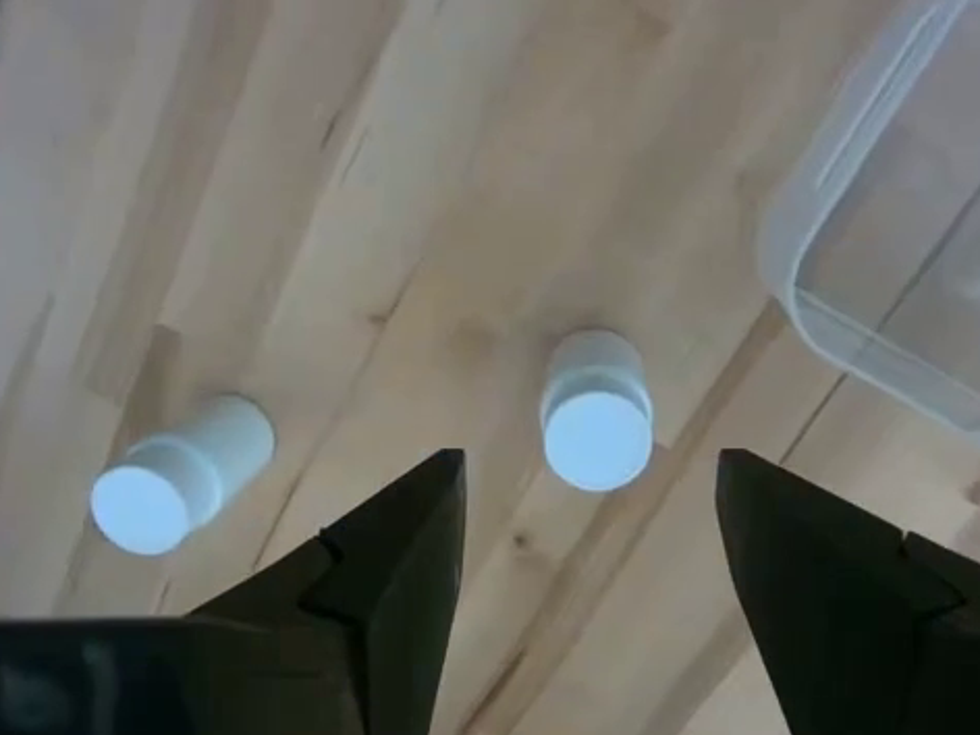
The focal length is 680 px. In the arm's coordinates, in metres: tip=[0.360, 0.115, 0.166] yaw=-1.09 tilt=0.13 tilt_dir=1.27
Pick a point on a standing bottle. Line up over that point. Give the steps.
Standing bottle: pixel (599, 412)
Going straight down, the gripper lands at: (606, 304)
Error right in the image ≈ -0.002 m
Error up in the image ≈ -0.024 m
Image right, in the arm's axes = (cos(yaw), sin(yaw)) = (cos(-1.09), sin(-1.09)) = (0.462, -0.887)
Image up, in the arm's axes = (-sin(yaw), cos(yaw)) = (0.887, 0.462)
Move = error right × image right + error up × image up = -0.002 × (0.462, -0.887) + (-0.024) × (0.887, 0.462) = (-0.022, -0.009) m
New position = tip + move = (0.360, 0.115) + (-0.022, -0.009) = (0.338, 0.106) m
Distance to move = √((-0.022)² + (-0.009)²) = 0.024 m
Lined up before moving (within 0.02 m)? 0.024 ≥ 0.02, so no
